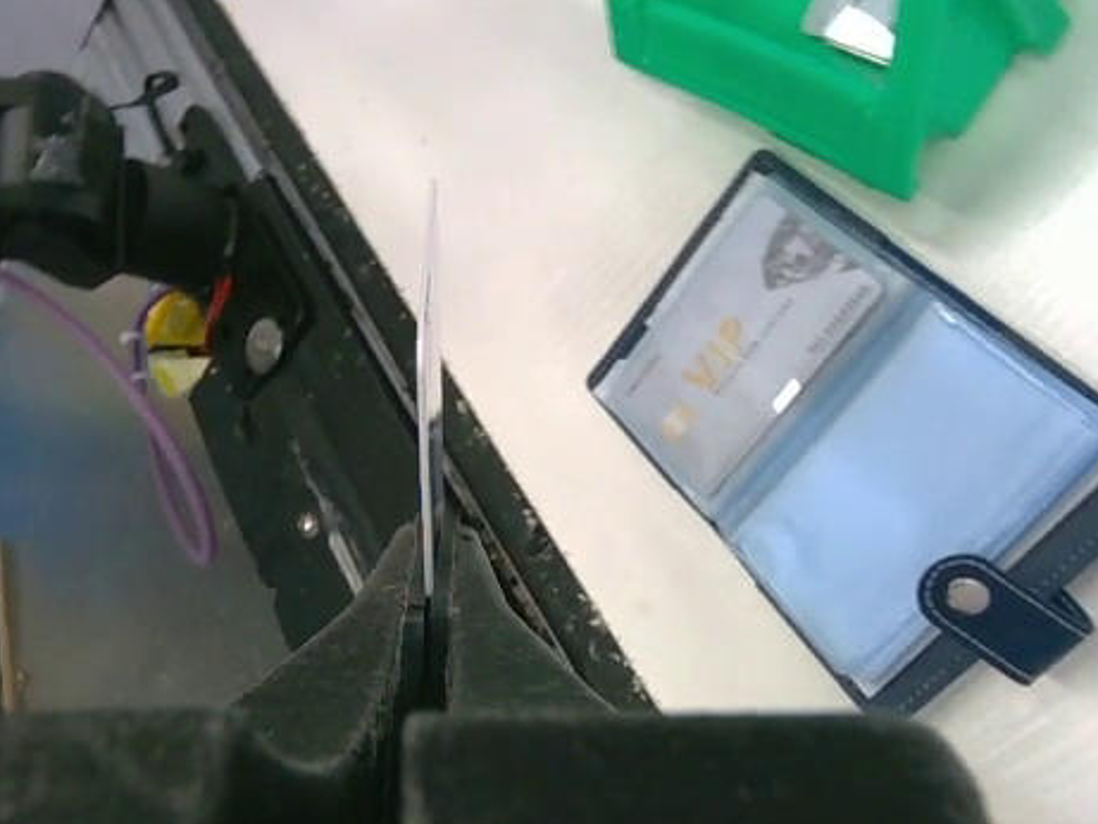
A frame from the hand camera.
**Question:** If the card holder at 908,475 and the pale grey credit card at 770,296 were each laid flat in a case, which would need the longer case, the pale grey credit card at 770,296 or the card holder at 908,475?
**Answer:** the card holder

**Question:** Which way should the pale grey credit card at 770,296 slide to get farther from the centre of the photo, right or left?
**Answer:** right

